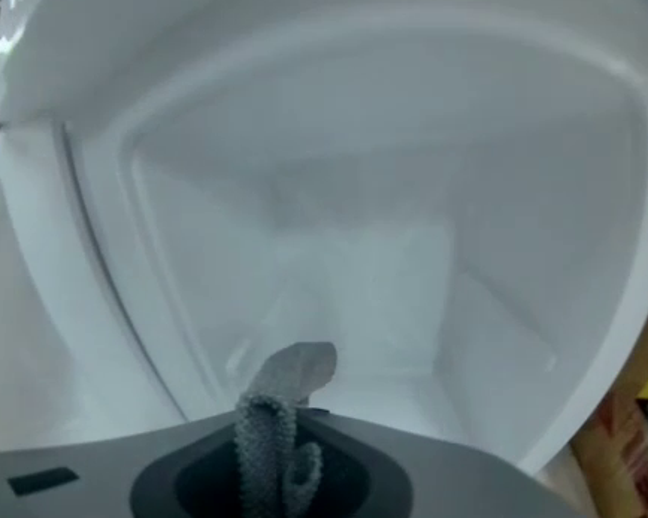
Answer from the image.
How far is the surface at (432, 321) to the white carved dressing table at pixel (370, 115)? I'd need a view that shows the white carved dressing table, and this one doesn't.
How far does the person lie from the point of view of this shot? There isn't a person in this view.
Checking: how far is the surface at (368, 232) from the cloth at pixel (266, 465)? 22.5 centimetres
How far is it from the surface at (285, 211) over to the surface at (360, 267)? 10.4 centimetres
